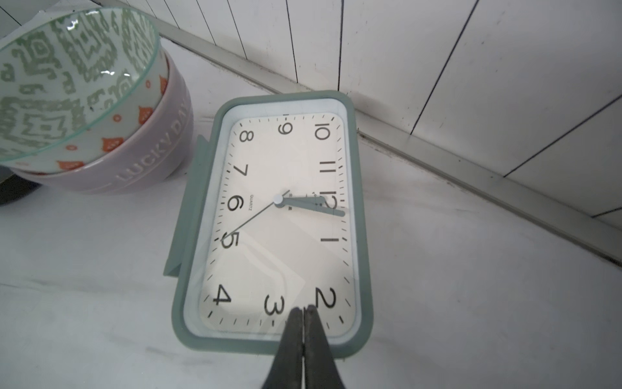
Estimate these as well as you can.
**So which is further, the spot at pixel [387, 90] or the spot at pixel [251, 90]?**
spot at pixel [251, 90]

**please estimate depth for the spot at pixel [125, 107]
In millimetres, please. Number only.**
114

**What's the camera depth reading for the spot at pixel [513, 214], in millimetres? Number only.**
152

**Tell me the distance between the spot at pixel [125, 107] and the spot at pixel [513, 214]. In millimetres, please. Number only.**
250

**Please tell me the depth of the spot at pixel [459, 218] as seen from the camera. In millimetres, please. Number only.**
153

**How long would a straight line from the spot at pixel [251, 90] to the spot at pixel [148, 225] be, in millimetres? Number only.**
145

**Can you see whether the spot at pixel [148, 225] or the spot at pixel [378, 290] is farther from the camera?**
spot at pixel [148, 225]

